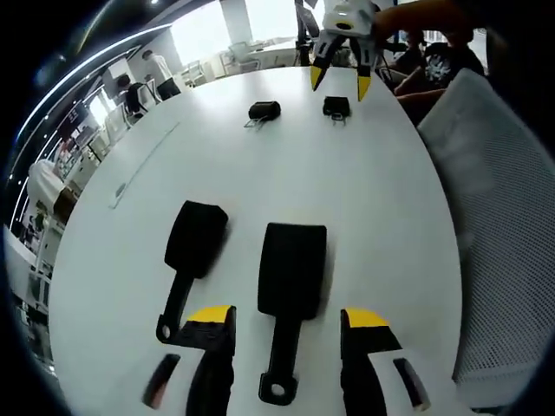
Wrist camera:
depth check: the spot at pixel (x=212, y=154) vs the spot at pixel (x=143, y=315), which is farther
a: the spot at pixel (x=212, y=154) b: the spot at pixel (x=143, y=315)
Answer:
a
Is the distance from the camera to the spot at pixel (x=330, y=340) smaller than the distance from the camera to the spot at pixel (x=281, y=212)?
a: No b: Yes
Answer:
b
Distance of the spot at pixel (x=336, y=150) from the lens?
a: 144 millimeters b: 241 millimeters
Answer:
b
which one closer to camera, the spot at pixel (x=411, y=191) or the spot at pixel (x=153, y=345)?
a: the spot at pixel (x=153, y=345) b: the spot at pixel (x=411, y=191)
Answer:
a
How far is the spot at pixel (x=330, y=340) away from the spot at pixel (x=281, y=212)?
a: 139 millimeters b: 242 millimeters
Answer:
a
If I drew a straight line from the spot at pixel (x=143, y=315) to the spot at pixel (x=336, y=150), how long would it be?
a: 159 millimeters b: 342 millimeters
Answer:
b
